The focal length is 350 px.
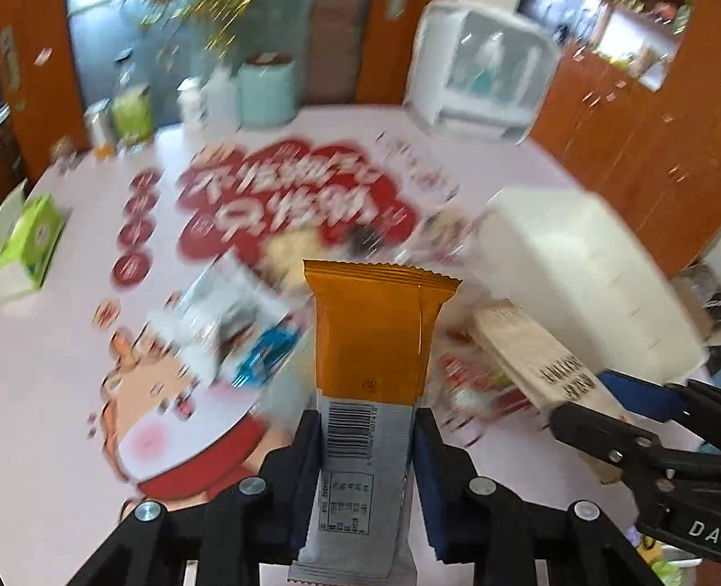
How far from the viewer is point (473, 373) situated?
30.2 cm

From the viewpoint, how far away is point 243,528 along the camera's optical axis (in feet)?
0.198

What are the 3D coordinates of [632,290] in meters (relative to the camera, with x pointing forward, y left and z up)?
(0.406, -0.401, 0.017)

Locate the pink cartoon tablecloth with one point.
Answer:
[50,413]

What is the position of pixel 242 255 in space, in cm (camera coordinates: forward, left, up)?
(37.6, 13.2, 4.3)

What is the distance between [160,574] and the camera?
47 millimetres

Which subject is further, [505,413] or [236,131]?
[236,131]

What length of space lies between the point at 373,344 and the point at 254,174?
0.442 meters

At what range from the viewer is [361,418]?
108 millimetres

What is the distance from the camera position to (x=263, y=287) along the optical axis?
0.326 metres

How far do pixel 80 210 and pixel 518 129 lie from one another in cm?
82.8

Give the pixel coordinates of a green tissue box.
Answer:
(21, 248)

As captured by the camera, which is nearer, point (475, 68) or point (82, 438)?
point (82, 438)

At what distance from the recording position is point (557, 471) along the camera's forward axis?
0.883 ft

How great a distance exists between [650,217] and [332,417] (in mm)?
2002

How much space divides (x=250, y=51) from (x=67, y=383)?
642mm

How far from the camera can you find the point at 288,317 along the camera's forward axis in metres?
0.329

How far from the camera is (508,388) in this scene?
320 millimetres
